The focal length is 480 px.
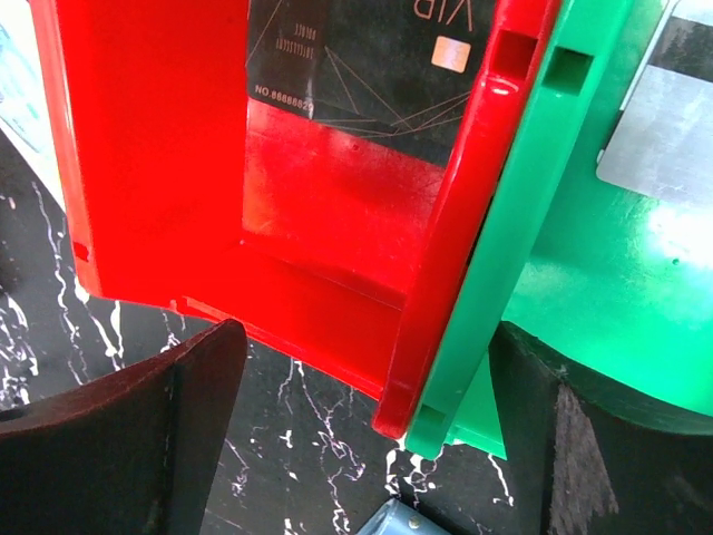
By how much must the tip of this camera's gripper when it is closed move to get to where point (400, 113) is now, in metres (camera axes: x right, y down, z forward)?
(0.013, -0.072, 0.016)

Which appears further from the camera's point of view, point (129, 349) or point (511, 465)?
point (129, 349)

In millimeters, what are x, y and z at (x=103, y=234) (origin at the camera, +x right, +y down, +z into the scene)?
(-80, -10, 159)

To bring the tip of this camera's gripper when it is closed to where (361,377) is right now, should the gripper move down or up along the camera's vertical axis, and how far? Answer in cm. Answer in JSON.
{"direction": "down", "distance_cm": 2.1}

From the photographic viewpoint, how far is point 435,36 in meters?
0.150

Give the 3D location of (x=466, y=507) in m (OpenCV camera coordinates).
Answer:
(0.060, 0.132, 0.259)

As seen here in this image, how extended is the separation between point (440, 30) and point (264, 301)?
11.9 centimetres

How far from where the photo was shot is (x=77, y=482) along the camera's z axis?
7.0 centimetres

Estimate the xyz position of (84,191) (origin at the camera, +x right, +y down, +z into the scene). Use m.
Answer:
(-0.081, -0.023, 0.148)

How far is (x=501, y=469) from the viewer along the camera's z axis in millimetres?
235

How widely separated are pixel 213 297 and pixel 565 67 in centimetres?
15.3

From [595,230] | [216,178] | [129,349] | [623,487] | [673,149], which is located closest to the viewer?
[623,487]

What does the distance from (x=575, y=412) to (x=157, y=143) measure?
14.8cm

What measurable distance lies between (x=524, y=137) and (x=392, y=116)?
86mm

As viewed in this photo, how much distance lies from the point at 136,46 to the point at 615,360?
0.640 feet

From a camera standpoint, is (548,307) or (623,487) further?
(548,307)

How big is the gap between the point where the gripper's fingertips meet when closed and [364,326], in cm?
4.7

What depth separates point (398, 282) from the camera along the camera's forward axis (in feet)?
0.654

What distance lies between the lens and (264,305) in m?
0.197

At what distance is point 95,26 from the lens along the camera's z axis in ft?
0.439

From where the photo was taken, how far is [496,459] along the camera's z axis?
0.767ft

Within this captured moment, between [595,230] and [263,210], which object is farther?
[263,210]

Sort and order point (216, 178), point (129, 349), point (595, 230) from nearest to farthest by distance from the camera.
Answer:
1. point (595, 230)
2. point (216, 178)
3. point (129, 349)

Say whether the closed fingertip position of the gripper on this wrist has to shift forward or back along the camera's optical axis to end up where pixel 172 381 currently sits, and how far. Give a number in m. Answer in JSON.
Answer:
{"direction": "back", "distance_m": 0.049}

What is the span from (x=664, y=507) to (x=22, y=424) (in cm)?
8.7

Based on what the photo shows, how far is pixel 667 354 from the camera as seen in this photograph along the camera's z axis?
0.167m

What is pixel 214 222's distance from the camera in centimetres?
20.0
